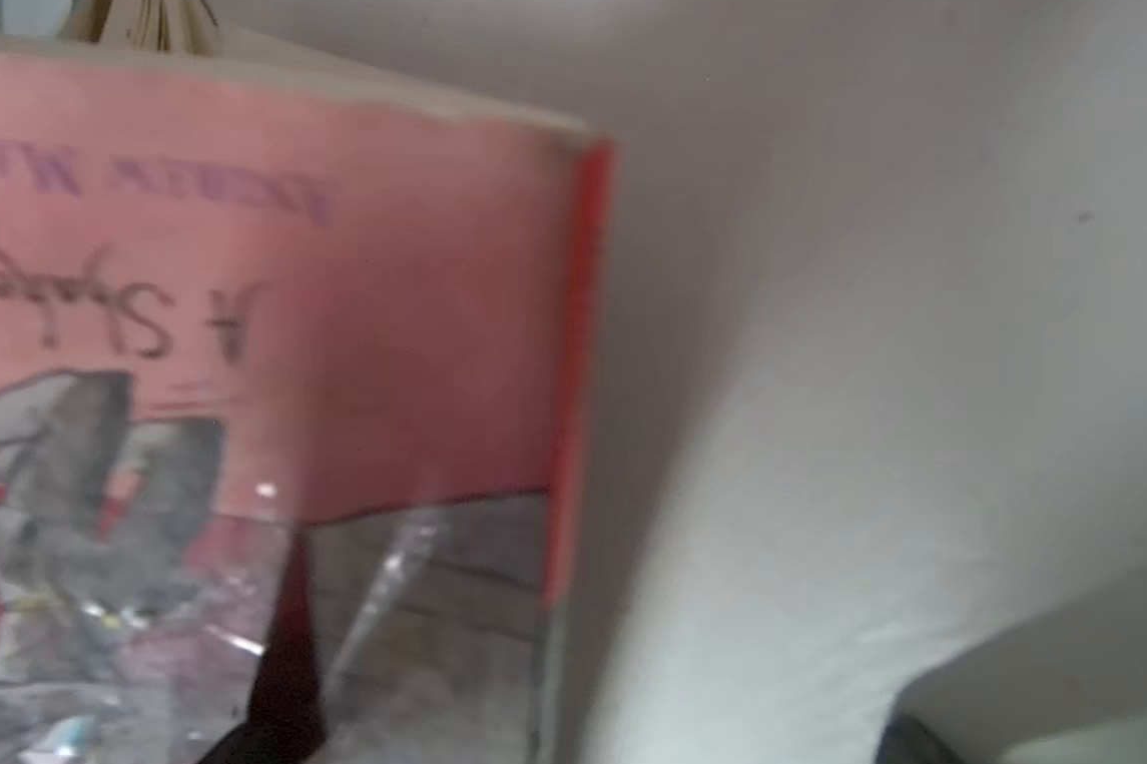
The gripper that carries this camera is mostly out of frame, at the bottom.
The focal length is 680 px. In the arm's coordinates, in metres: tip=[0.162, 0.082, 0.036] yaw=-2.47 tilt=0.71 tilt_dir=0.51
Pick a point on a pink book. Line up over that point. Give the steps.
Pink book: pixel (88, 317)
Where the gripper would land: (693, 636)
Gap right in the picture ≈ -0.046 m
Gap up in the picture ≈ 0.058 m
Picture right, in the arm's axes = (cos(yaw), sin(yaw)) = (cos(-2.47), sin(-2.47)) = (-0.783, -0.622)
Picture up, in the arm's axes = (-sin(yaw), cos(yaw)) = (0.622, -0.783)
Move = gap right * picture right + gap up * picture up = -0.046 * (-0.783, -0.622) + 0.058 * (0.622, -0.783) = (0.072, -0.017) m
Goal = tip + move = (0.162, 0.082) + (0.072, -0.017) = (0.234, 0.065) m
Length of the move = sqrt(0.072^2 + (-0.017)^2) = 0.074 m
Lined up before moving (within 0.02 m)? 0.074 >= 0.02, so no
